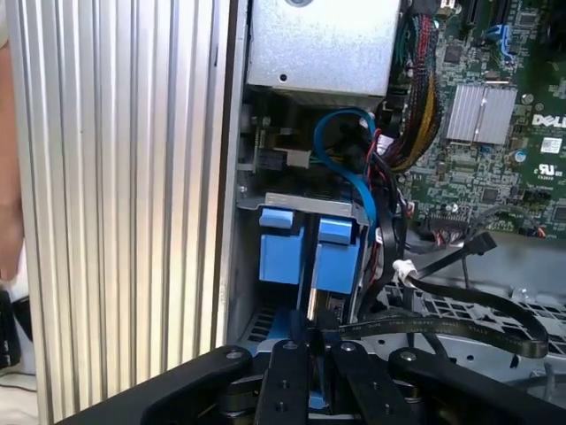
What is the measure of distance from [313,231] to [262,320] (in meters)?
0.12

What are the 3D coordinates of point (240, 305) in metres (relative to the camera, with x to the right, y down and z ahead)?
(-0.029, 0.059, 0.232)

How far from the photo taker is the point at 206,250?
14.38 inches

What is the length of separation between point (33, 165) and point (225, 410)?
397 mm

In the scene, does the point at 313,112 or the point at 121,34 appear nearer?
the point at 313,112

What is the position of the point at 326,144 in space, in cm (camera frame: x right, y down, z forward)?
(2.9, -4.9, 23.8)

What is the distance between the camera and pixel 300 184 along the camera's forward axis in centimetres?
22.1

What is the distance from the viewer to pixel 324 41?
0.15m

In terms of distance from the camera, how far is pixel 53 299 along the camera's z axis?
411mm

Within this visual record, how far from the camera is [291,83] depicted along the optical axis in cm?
15.6

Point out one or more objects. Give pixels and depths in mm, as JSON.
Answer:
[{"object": "grey perforated-metal drive cage", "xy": [460, 310], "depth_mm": 281}]

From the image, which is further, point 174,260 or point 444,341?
point 174,260

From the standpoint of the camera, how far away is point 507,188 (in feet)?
0.93

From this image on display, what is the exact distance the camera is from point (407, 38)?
0.22 m

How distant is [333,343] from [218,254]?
0.254ft

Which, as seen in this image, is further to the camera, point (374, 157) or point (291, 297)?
point (291, 297)

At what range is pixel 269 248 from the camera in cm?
18.4

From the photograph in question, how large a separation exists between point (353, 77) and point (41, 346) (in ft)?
1.59
